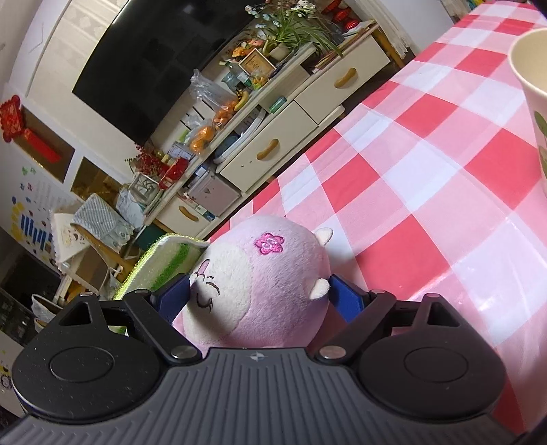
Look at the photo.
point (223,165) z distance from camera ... 127.1 centimeters
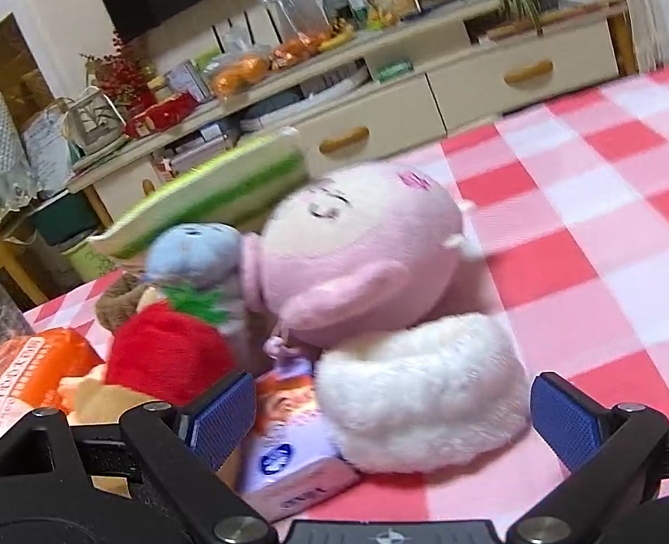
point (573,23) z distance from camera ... 111.8 centimeters
